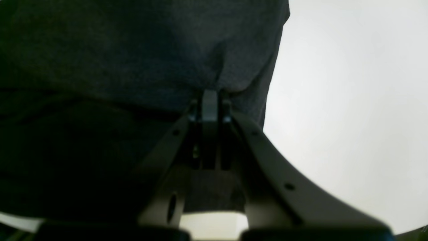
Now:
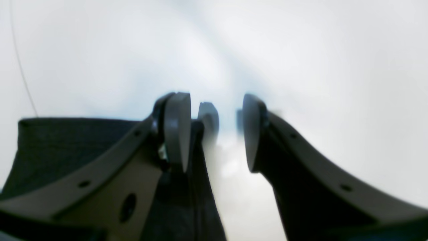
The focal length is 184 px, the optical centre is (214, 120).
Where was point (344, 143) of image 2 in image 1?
[383, 73]
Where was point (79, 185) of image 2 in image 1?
on the gripper
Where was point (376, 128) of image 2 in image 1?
[408, 70]
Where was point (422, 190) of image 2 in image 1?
[422, 133]
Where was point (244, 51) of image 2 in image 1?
out of view
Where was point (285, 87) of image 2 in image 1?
[357, 9]
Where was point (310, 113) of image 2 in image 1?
[367, 38]
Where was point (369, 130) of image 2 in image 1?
[403, 69]
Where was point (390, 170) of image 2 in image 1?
[407, 108]
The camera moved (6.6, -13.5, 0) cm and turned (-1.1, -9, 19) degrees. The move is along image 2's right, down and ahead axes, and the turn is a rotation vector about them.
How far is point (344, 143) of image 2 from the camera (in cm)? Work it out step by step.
Match in image 1: (383, 73)
Lens distortion: small
With the camera's turn undone = (383, 73) rotated by (1.1, 9, -19) degrees = (415, -7)
Shift in y = -7 − 143 = -150 px
Pixels from centre = -7 − 120 = -127 px
Depth = (focal length × move down − pixels from centre × move ahead) ÷ shift = (184 × (-13.5) − (-127) × 0) ÷ (-150) = (-2484 − 0) ÷ (-150) = -2484 ÷ (-150) = 16.6 cm
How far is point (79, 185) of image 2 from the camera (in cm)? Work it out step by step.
Match in image 1: it moves with the camera, so can't triangulate
Depth ≈ 5.5 cm
